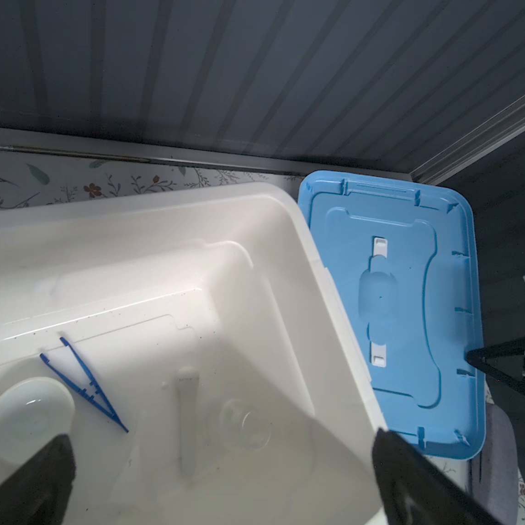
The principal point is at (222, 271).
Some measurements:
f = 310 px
Prompt: Report the 3D vector pointing from the gripper's fingertips to the white pestle. Axes: x right, y down, z forward. Units: inches.
Response: [-1.5, 3.6, 9.2]

